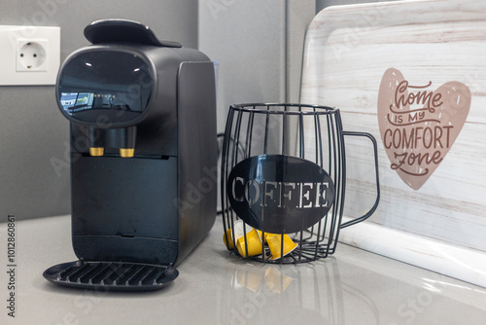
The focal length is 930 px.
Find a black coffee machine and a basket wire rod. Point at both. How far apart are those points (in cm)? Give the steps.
Black coffee machine: at (137, 156), depth ≈ 95.9 cm
Basket wire rod: at (225, 173), depth ≈ 114.4 cm
Offset in the image plane ≈ 8.9 cm
Depth offset = 114.4 - 95.9 = 18.5 cm
Total distance = sqrt(offset in the image plane^2 + depth offset^2) = sqrt(8.9^2 + 18.5^2) = 20.5 cm
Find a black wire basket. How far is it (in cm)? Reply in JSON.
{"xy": [285, 181], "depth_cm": 96.0}
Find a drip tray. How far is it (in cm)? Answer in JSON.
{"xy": [111, 275], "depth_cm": 93.4}
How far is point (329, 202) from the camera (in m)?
0.972
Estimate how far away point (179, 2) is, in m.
1.260
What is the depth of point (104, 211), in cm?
97.5
